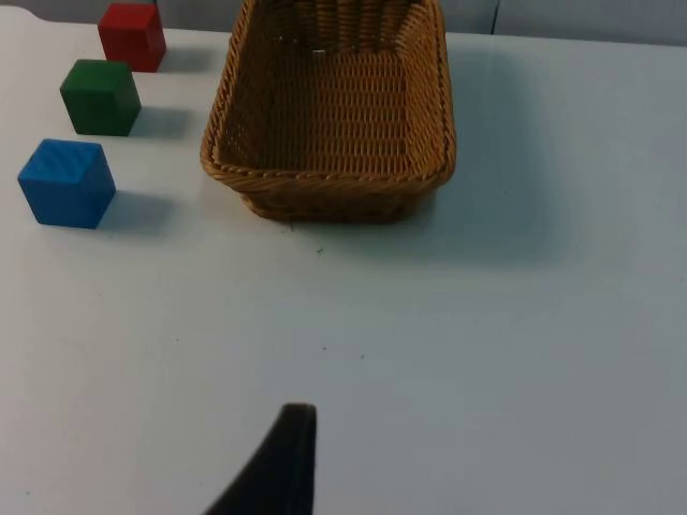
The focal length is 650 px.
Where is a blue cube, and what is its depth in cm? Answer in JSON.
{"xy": [66, 179], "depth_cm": 50.1}
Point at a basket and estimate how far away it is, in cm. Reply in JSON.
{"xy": [330, 129], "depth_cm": 61.5}
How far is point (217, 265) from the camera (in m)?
0.512
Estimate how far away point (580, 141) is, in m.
0.614
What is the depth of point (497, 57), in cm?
70.5
